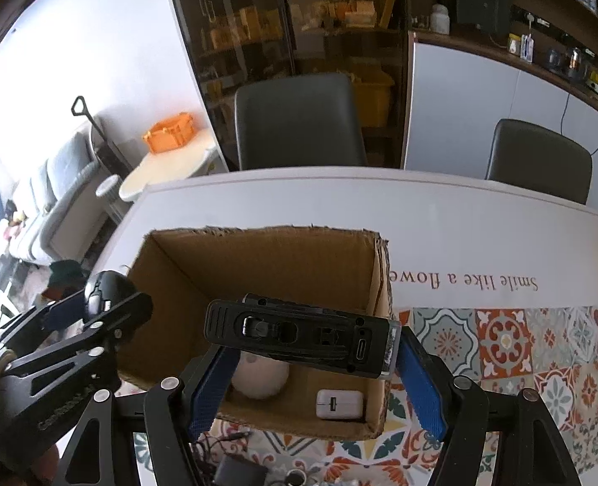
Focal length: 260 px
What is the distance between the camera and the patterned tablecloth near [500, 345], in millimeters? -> Roughly 239 mm.
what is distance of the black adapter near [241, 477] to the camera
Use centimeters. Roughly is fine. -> Roughly 18 cm.
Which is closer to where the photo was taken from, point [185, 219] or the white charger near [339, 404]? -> The white charger near [339, 404].
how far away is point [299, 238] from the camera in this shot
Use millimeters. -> Roughly 211 mm.
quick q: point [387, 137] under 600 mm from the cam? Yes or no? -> No.
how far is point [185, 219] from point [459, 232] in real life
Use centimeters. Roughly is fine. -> Roughly 51 cm.
